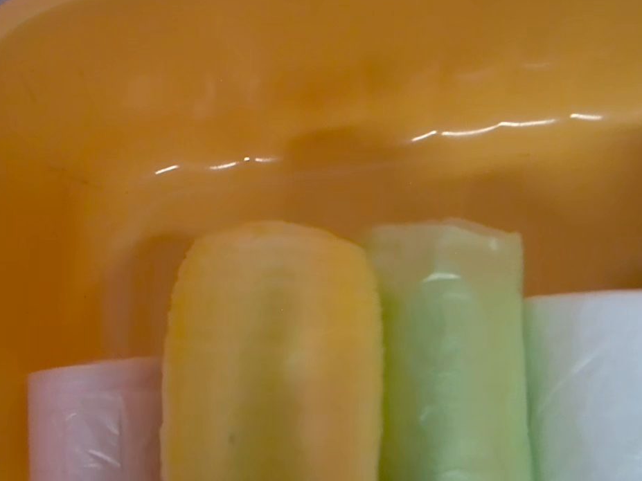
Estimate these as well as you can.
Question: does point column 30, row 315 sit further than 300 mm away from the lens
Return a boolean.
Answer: false

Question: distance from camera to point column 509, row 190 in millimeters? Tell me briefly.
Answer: Estimated at 163 mm.

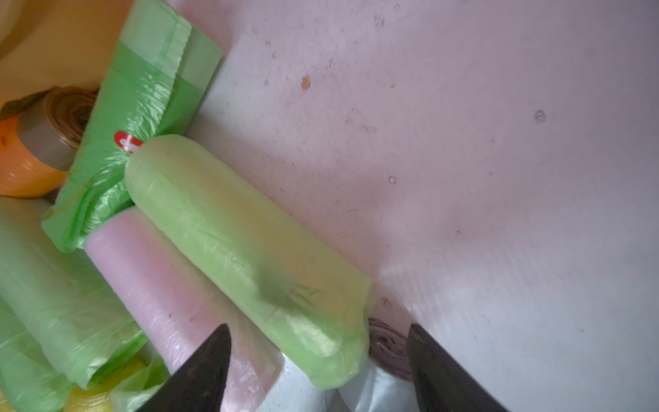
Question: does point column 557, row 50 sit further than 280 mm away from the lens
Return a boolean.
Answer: false

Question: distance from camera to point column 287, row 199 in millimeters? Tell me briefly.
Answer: Estimated at 153 mm.

